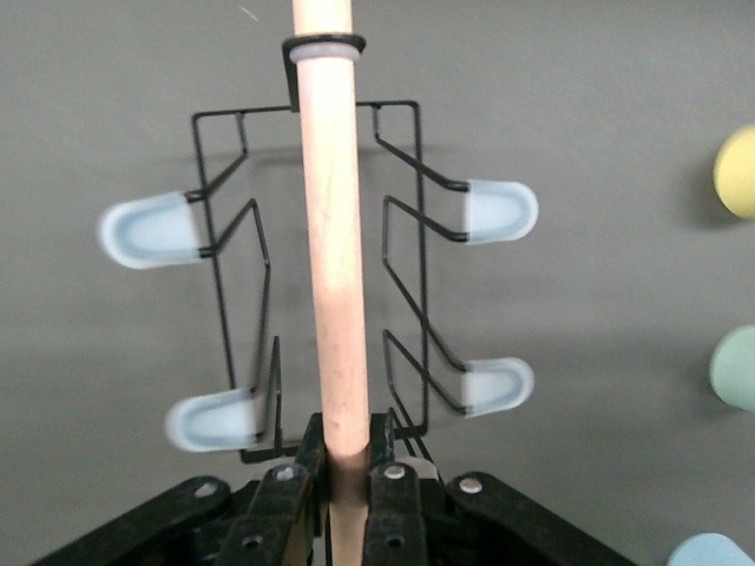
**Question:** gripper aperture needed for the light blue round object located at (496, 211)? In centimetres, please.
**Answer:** about 2.2 cm

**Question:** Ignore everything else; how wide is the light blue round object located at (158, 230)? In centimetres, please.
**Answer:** about 2.5 cm

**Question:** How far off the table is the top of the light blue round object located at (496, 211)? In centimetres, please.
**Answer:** about 21.2 cm

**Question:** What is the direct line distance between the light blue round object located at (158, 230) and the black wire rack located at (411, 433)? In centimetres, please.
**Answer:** about 28.8 cm

